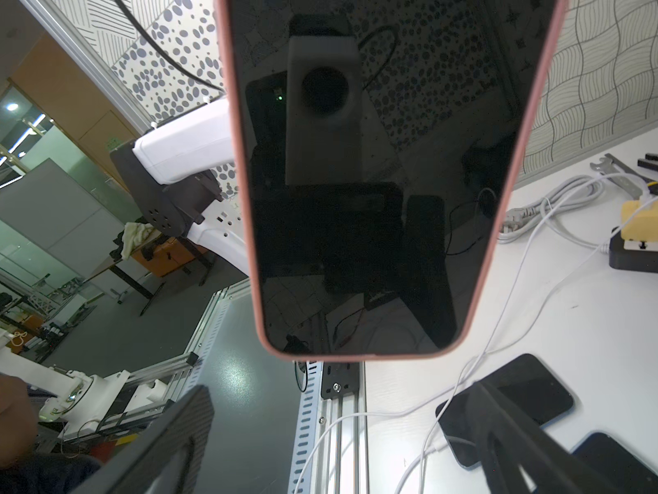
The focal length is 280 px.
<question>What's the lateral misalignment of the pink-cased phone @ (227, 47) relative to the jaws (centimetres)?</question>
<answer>2.6 centimetres to the left or so.</answer>
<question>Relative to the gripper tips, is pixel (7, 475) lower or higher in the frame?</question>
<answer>In the frame, pixel (7, 475) appears lower than the gripper tips.</answer>
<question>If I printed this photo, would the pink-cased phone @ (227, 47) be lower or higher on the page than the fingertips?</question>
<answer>The pink-cased phone @ (227, 47) is higher in the photo.</answer>
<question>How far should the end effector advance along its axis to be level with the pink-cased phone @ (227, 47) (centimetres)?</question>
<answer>The pink-cased phone @ (227, 47) is 1.3 centimetres ahead.</answer>
